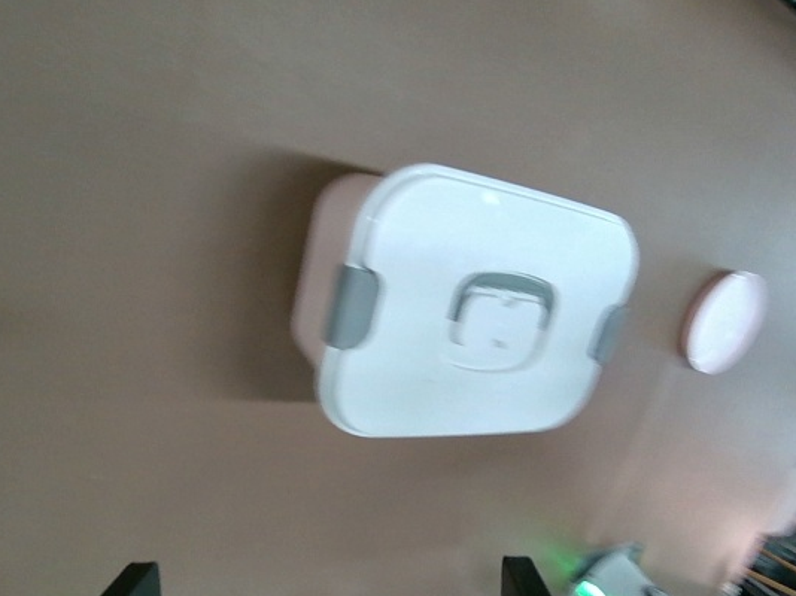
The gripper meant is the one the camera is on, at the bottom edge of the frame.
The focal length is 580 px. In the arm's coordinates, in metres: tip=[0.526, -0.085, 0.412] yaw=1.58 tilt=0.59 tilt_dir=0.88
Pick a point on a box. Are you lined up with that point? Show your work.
Box: at (471, 301)
Spot straight below the gripper: (137, 237)
Error right in the image ~ 0.253 m
Error up in the image ~ -0.058 m
Image right, in the arm's axes = (cos(yaw), sin(yaw)) = (cos(1.58), sin(1.58)) = (-0.009, 1.000)
Image up, in the arm's axes = (-sin(yaw), cos(yaw)) = (-1.000, -0.009)
Move = error right * image right + error up * image up = 0.253 * (-0.009, 1.000) + (-0.058) * (-1.000, -0.009) = (0.056, 0.254) m
Target = tip + move = (0.526, -0.085) + (0.056, 0.254) = (0.582, 0.169) m
Distance to move = sqrt(0.056**2 + 0.254**2) = 0.260 m
Lined up (within 0.02 m)? 0.260 >= 0.02, so no
